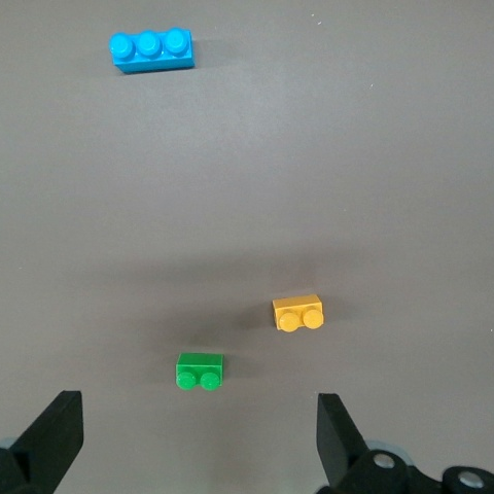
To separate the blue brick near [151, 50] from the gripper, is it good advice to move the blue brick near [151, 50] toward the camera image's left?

yes

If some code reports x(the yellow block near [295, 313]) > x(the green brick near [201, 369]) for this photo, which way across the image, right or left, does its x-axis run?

right

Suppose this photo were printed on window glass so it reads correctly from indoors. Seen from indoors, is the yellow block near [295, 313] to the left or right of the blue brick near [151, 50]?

right

